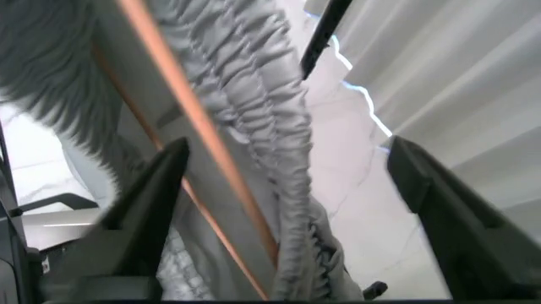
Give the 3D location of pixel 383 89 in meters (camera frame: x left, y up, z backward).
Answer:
(-0.580, 0.310, -1.365)

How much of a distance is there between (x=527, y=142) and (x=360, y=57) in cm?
75.9

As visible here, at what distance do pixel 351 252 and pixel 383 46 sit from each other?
36.78 inches

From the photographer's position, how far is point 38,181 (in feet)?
3.516

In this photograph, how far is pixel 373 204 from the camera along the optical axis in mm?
1214

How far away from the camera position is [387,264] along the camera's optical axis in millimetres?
1110

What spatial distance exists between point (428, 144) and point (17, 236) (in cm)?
133.7

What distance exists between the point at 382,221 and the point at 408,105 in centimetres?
54.4

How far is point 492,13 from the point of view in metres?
0.877

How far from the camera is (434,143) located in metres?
1.173

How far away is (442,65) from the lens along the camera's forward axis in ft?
3.508

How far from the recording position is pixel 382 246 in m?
1.141

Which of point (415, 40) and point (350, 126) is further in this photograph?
point (350, 126)

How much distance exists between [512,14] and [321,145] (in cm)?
78.1

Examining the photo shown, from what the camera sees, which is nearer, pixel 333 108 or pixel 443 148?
pixel 443 148

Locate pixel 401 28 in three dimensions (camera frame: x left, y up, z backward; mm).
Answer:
(-577, 527, -1164)

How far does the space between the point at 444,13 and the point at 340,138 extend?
0.635 metres

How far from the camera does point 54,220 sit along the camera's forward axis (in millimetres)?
709

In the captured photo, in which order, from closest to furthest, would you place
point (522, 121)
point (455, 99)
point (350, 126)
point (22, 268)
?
point (22, 268), point (522, 121), point (455, 99), point (350, 126)

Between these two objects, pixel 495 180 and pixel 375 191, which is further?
pixel 375 191

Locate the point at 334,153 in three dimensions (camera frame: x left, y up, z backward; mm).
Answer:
(-311, -11, -1279)

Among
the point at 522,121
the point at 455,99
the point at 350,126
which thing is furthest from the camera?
the point at 350,126

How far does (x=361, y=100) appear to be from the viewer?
147.5 cm
